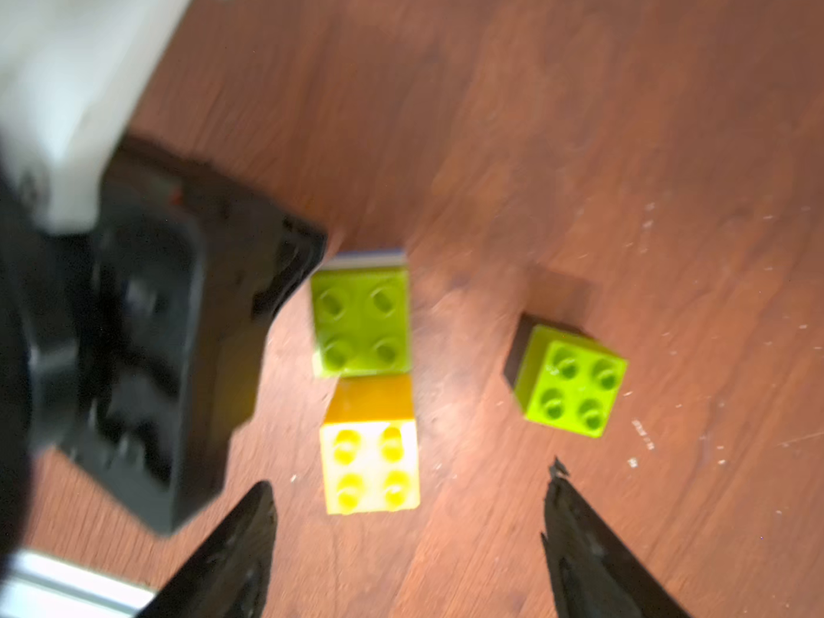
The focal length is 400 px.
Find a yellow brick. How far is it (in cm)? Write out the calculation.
Position in the image: (368, 433)
Edges: (321, 447), (416, 441)
Apparent span = √((416 - 321)² + (447 - 441)²) = 95 px
Physical span ≈ 3.1 cm
Depth = focal length × physical span / apparent span = 400 × 3.1 / 95 = 13.1 cm
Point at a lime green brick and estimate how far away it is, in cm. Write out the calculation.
Position in the image: (360, 301)
Edges: (358, 270), (363, 375)
Apparent span = √((363 - 358)² + (375 - 270)²) = 105 px
Physical span ≈ 3.3 cm
Depth = focal length × physical span / apparent span = 400 × 3.3 / 105 = 12.6 cm
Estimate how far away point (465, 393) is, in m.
0.194
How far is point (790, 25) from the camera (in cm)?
17.1
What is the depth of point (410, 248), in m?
0.182
